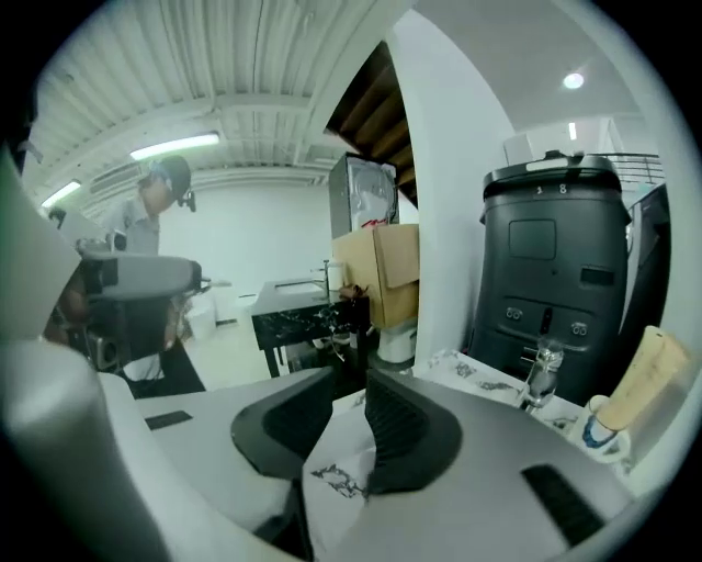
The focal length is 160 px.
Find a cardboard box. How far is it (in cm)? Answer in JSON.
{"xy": [381, 258], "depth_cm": 65.1}
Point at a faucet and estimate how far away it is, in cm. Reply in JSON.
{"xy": [327, 263], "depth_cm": 92.2}
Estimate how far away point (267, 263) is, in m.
2.588
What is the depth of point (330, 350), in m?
1.294
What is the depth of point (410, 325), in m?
1.063
